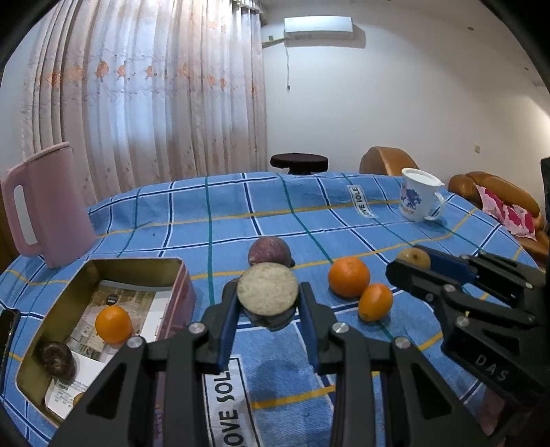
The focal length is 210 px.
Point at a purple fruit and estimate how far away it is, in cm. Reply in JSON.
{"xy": [269, 250], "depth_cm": 22.4}
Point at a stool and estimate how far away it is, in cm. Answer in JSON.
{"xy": [298, 162], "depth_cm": 196.6}
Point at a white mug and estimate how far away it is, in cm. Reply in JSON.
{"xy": [417, 199], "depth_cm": 35.1}
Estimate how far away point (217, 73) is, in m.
1.337
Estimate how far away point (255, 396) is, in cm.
12.2
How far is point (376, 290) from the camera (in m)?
0.177
